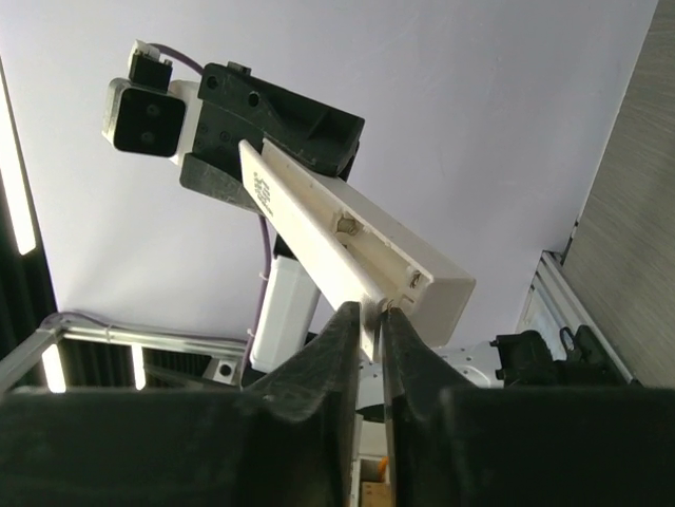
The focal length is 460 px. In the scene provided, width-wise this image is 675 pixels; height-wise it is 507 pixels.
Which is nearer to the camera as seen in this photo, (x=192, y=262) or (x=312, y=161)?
(x=312, y=161)

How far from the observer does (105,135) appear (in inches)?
11.85

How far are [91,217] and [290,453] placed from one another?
3.127 feet

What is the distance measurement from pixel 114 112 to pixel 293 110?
0.11 metres

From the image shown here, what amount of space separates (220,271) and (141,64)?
633 mm

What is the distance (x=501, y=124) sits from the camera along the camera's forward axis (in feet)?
2.33

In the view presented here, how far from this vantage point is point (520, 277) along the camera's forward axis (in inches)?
32.97

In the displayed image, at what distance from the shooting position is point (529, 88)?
26.75 inches

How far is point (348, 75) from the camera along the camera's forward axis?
705 mm

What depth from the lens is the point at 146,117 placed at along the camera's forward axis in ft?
0.99

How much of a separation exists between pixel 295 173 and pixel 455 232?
2.088ft

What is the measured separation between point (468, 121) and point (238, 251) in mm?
474

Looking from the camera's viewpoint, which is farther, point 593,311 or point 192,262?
point 192,262

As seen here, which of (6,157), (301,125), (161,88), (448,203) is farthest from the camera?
(6,157)

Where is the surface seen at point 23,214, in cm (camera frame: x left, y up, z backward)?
(171.6, 21.1, -266.0)

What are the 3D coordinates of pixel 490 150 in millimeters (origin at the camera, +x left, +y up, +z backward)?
(-254, 170, -733)

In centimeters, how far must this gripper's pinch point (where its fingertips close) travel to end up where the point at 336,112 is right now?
16.8

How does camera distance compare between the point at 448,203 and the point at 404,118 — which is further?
the point at 448,203

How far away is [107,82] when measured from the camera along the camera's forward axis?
756 millimetres

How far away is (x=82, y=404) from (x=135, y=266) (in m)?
0.96

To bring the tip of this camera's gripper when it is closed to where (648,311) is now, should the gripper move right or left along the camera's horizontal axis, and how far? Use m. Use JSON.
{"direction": "right", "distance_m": 0.347}

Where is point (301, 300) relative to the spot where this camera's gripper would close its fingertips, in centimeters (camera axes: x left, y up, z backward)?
(4.7, -3.1, -32.7)

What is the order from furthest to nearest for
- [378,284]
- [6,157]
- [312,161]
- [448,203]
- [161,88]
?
1. [6,157]
2. [448,203]
3. [161,88]
4. [312,161]
5. [378,284]

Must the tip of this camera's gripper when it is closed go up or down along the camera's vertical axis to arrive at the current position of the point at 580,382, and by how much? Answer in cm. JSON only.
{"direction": "down", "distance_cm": 14.0}

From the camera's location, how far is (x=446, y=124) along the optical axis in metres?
0.72

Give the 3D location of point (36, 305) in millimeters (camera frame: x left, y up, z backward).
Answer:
(1758, -307, -2832)

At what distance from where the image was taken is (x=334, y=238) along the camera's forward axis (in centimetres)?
17.5
